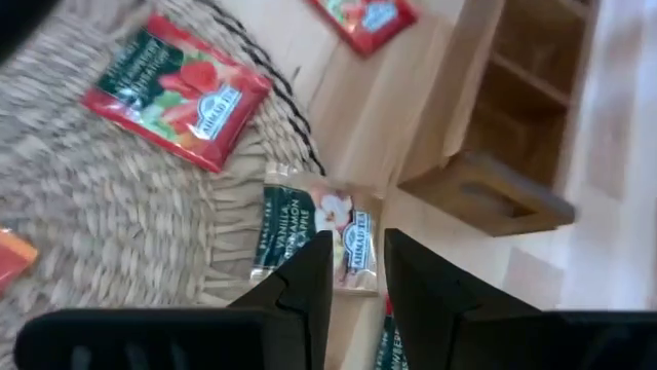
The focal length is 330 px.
- Does the red sachet located at (179, 94) have a width larger than 3 centimetres? Reply YES or NO.
- YES
- Quick one: depth of the red sachet located at (179, 94)? Answer in a sentence.
- The depth at the red sachet located at (179, 94) is 17.8 centimetres.
